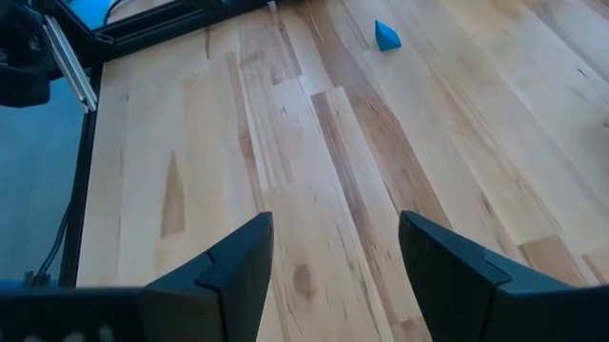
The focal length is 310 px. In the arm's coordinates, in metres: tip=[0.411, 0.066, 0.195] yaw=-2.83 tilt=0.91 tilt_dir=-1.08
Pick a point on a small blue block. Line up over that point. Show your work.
Small blue block: pixel (387, 39)
Where the gripper would land: (370, 302)
Error right in the picture ≈ 0.053 m
Error up in the picture ≈ 0.317 m
Picture right, in the arm's axes = (cos(yaw), sin(yaw)) = (cos(-2.83), sin(-2.83)) = (-0.952, -0.307)
Picture up, in the arm's axes = (-sin(yaw), cos(yaw)) = (0.307, -0.952)
Move = error right * picture right + error up * picture up = 0.053 * (-0.952, -0.307) + 0.317 * (0.307, -0.952) = (0.047, -0.318) m
Target = tip + move = (0.411, 0.066) + (0.047, -0.318) = (0.458, -0.252) m
Distance to move = sqrt(0.047^2 + (-0.318)^2) = 0.321 m
Lined up before the move (within 0.02 m)? 0.321 >= 0.02, so no
